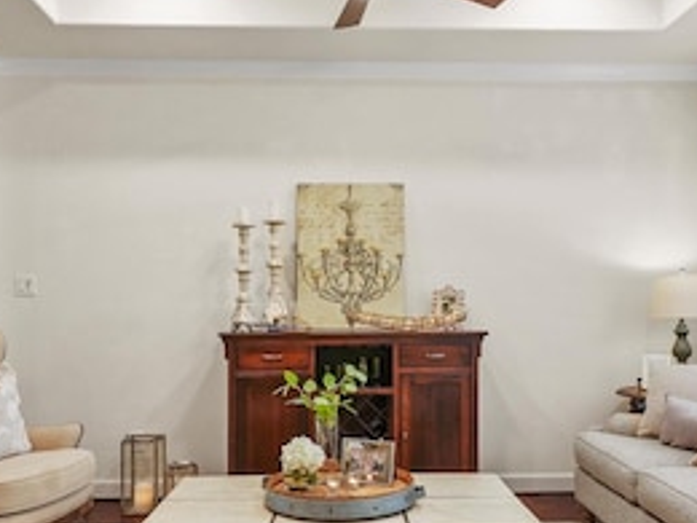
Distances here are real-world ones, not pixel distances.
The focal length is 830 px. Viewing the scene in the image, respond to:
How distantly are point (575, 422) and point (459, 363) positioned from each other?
1.03 metres

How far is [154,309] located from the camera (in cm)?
502

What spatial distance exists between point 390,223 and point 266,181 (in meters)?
0.80

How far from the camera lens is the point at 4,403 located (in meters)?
3.72

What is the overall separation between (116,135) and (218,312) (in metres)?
1.24

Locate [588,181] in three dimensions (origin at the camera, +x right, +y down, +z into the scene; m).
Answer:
(1.49, -0.49, 5.16)

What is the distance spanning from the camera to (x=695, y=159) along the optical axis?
5.19 m

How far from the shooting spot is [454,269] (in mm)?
5097

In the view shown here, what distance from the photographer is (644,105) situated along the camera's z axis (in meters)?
5.19

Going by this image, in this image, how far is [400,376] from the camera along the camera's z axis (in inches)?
179

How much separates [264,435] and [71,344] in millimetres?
1398

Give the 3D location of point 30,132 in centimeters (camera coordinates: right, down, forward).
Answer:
(-193, -77, 504)

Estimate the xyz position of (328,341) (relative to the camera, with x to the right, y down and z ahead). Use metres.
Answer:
(-0.11, 0.45, 4.55)

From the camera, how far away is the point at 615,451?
12.5 feet

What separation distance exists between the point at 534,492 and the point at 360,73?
2.77 metres

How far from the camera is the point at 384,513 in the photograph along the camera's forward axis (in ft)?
9.21

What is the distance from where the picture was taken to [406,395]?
454 cm

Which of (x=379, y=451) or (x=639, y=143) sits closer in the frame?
(x=379, y=451)

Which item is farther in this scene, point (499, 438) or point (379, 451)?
point (499, 438)

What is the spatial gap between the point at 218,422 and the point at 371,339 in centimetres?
115
